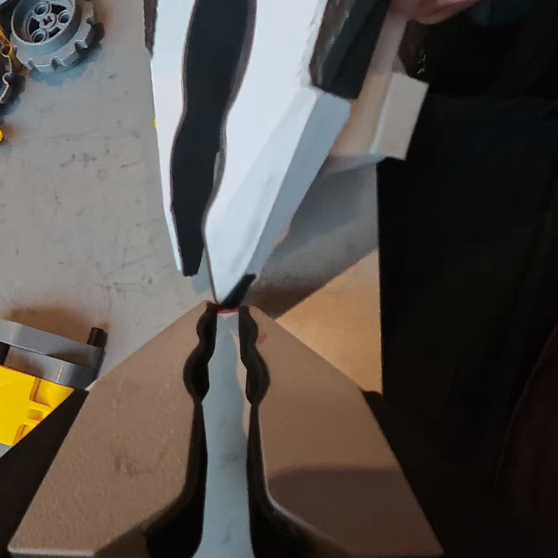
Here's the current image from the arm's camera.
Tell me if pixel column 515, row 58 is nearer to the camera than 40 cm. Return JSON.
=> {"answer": false}
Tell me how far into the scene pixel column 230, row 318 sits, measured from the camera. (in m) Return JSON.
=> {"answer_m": 0.157}
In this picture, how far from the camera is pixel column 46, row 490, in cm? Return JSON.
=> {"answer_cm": 6.4}
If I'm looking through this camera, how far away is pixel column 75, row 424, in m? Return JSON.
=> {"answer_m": 0.079}
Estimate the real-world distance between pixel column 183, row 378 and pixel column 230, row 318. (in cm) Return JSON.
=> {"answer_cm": 6.4}
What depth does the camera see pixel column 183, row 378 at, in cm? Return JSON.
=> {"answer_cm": 9.4}
